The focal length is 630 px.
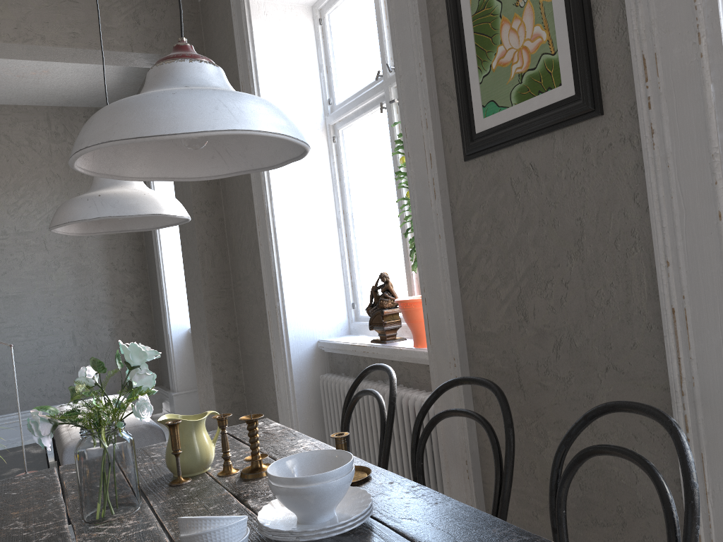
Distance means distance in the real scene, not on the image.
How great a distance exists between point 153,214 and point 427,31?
102 cm

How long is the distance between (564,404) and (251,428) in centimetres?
84

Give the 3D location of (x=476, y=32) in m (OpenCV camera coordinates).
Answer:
(0.25, -0.68, 1.80)

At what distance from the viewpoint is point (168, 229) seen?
19.8 feet

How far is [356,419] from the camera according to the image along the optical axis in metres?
3.07

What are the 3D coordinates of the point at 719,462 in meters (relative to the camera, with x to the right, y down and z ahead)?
(0.67, 0.39, 1.26)

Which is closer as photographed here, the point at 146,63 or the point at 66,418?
the point at 66,418

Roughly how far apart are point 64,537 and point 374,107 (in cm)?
231

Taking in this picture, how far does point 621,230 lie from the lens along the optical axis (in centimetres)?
144

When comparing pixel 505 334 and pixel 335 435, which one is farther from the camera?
pixel 505 334

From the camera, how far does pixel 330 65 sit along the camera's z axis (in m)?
3.47

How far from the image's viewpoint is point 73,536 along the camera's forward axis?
11.2ft

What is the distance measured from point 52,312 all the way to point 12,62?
7.94 feet

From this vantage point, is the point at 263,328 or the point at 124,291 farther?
the point at 124,291

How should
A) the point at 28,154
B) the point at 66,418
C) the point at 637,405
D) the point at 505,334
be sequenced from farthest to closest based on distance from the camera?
1. the point at 28,154
2. the point at 505,334
3. the point at 66,418
4. the point at 637,405

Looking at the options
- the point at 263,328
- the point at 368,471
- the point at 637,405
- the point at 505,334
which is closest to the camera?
the point at 637,405

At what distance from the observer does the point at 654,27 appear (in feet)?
4.22

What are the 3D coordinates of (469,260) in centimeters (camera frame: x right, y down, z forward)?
(25, -3, 194)

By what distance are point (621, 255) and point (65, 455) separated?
3.40 meters

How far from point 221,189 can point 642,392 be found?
3269mm

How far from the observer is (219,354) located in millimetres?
4053

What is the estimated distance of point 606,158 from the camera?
146cm

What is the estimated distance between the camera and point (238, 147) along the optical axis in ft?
3.91
